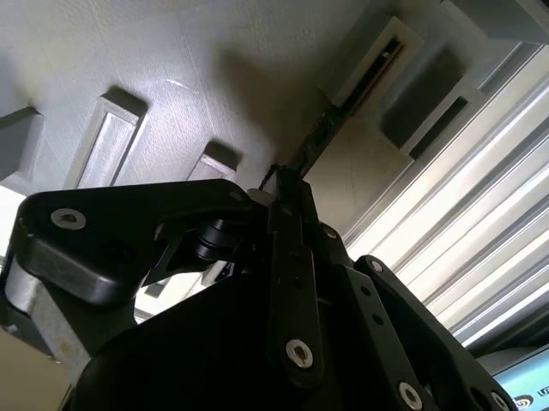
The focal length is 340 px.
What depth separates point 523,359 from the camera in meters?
0.219

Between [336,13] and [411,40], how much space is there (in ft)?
0.110

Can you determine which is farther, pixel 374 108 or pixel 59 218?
pixel 374 108

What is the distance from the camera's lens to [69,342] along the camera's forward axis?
61 mm

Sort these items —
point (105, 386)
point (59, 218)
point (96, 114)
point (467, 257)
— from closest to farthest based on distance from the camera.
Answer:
point (105, 386), point (59, 218), point (96, 114), point (467, 257)

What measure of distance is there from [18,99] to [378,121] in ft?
0.526

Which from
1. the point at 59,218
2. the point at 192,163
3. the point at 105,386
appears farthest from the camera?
the point at 192,163

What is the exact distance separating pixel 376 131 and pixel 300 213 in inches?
2.61

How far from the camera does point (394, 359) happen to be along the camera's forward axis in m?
0.068

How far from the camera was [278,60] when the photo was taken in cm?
14.2

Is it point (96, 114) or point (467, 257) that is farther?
point (467, 257)

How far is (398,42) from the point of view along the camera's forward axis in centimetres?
12.3

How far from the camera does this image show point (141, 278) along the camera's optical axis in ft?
0.228

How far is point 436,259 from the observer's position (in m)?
0.210

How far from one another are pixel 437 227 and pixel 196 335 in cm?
17.3

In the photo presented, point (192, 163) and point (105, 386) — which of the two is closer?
point (105, 386)

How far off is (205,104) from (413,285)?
171 millimetres

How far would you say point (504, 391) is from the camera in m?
0.078

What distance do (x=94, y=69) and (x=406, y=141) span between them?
5.24 inches

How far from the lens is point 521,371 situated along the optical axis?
217mm

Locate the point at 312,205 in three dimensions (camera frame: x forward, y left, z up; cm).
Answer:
(13.2, -1.5, 0.0)

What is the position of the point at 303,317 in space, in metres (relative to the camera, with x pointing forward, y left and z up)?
(0.071, -0.006, -0.024)

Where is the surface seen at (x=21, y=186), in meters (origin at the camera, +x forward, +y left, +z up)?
(0.167, 0.125, 0.009)
